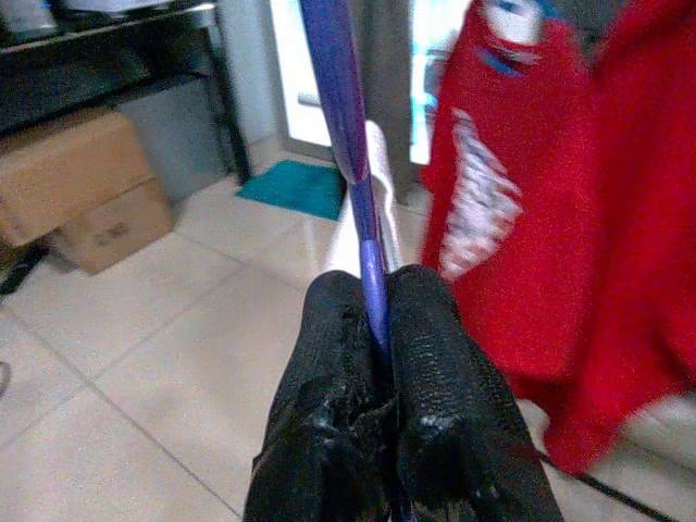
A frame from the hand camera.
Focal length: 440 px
depth at the spot at pixel (346,162) = 8 centimeters
far object the spot at pixel (158,450) vs the spot at pixel (439,213) = the spot at pixel (158,450)
lens-to-spot at pixel (629,484) distance = 88 centimeters
the spot at pixel (223,482) → the spot at pixel (346,162) length = 99 centimeters
